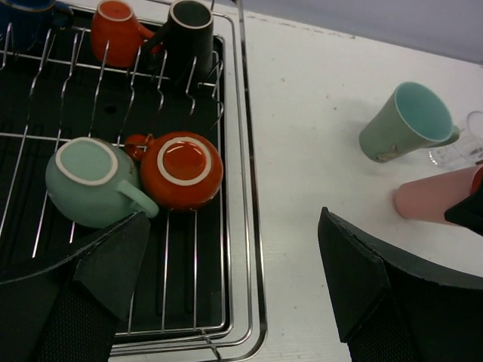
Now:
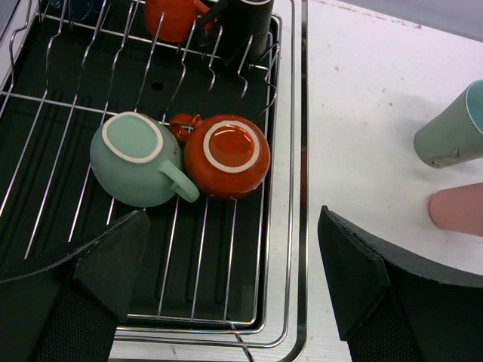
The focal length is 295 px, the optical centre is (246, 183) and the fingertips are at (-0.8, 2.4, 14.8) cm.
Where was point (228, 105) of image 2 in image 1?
[178, 123]
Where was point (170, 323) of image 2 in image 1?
[141, 337]
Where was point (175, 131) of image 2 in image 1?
[130, 152]
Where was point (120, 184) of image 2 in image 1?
[79, 207]
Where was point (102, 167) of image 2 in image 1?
[59, 193]
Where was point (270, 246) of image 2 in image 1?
[231, 251]
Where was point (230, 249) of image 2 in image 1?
[194, 258]
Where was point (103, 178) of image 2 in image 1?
[61, 203]
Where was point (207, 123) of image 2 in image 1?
[159, 141]
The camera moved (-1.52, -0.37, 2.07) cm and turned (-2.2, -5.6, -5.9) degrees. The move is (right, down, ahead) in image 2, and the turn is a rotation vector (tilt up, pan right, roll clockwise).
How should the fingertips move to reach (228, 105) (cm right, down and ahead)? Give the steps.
Same point in image 1: (178, 123)
Lens distortion: small, but the point shifts too little to triangulate reliably
Depth by eye: about 38.4 cm
Right of the camera = (x - centre x) * depth / focal length = (228 - 246) * 38.4 / 295 = -2.3 cm
Down from the camera = (y - centre y) * depth / focal length = (105 - 183) * 38.4 / 295 = -10.2 cm
From the fingertips = (right, down, depth) - fingertips = (-2.3, -10.2, 38.4) - (-0.8, 2.4, 14.8) = (-1.5, -12.6, 23.6) cm
Between the fingers? no
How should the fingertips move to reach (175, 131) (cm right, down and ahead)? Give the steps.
Same point in image 1: (130, 152)
Lens distortion: small
Corrected for the turn = (130, 152) rotated by (2.2, 5.6, 5.9) degrees = (166, 132)
Parallax in x = 166 - 175 = -9 px, too small to triangulate
Depth by eye: about 30.2 cm
Right of the camera = (x - centre x) * depth / focal length = (175 - 246) * 30.2 / 295 = -7.3 cm
Down from the camera = (y - centre y) * depth / focal length = (131 - 183) * 30.2 / 295 = -5.3 cm
From the fingertips = (right, down, depth) - fingertips = (-7.3, -5.3, 30.2) - (-0.8, 2.4, 14.8) = (-6.5, -7.7, 15.4) cm
Between the fingers? no
